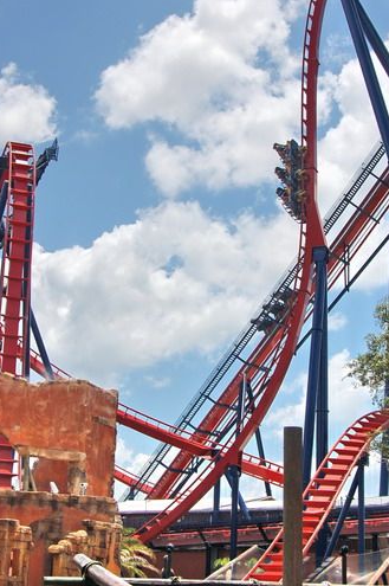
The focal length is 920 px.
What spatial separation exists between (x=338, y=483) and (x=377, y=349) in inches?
203

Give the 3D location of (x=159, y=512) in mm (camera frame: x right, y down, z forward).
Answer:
(-1143, 7042, 29682)

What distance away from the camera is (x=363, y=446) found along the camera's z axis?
1860cm

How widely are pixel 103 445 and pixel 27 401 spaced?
2.12 metres

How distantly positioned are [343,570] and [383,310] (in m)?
4.28

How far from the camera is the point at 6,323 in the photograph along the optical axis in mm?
26882

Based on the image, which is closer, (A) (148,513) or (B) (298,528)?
(B) (298,528)

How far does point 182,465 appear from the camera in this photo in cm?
2872

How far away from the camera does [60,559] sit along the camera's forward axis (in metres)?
16.1

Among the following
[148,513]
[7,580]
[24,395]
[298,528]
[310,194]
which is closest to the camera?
[298,528]

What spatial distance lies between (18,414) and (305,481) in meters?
6.85

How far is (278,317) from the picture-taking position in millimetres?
27430

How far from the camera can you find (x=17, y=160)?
29.5 m

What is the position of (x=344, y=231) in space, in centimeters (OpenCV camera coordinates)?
(421, -173, 2567)

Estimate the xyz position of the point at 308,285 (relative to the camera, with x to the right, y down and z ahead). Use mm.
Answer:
(3112, -196, 25127)

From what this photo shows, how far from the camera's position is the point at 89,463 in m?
19.9

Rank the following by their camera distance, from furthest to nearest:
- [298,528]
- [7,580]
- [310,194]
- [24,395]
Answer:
[310,194]
[24,395]
[7,580]
[298,528]

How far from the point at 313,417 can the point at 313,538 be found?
5274mm

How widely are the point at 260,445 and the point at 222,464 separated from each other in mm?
4080

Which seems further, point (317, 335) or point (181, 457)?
point (181, 457)

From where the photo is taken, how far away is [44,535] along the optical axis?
16.8 m

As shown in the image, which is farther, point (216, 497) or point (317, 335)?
point (216, 497)

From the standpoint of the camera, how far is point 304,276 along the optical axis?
24963 mm
